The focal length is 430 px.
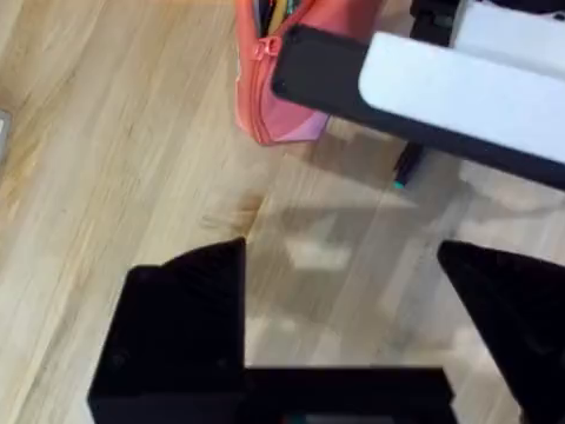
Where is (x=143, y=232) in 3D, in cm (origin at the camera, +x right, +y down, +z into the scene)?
(-13.1, 1.9, 39.2)

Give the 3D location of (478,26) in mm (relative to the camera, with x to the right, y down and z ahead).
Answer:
(67, -64, 154)

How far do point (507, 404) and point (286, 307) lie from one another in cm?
18.2

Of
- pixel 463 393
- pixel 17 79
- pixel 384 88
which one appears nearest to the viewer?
pixel 384 88

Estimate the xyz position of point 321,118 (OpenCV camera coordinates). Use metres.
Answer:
(0.032, -0.076, 0.355)

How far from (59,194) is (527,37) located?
39.7cm

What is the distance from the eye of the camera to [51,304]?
0.398m

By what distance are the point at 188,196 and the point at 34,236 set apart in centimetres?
16.5

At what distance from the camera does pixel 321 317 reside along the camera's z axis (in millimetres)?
365

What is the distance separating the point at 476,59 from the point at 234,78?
0.282m

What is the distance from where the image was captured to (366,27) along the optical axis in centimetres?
34.5

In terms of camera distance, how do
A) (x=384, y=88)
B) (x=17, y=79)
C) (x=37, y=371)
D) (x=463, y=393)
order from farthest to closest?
1. (x=17, y=79)
2. (x=37, y=371)
3. (x=463, y=393)
4. (x=384, y=88)

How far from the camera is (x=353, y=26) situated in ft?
1.082

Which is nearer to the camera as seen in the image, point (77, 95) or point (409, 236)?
point (409, 236)

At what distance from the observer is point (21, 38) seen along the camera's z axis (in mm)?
426

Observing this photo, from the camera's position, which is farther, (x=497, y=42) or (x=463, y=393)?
(x=463, y=393)

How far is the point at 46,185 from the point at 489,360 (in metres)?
0.424

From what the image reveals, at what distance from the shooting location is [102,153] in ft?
1.324

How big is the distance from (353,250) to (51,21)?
378mm

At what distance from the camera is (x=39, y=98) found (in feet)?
1.371

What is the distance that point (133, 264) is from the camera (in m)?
0.390

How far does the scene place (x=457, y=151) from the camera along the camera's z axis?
6.00 inches

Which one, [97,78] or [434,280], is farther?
[97,78]
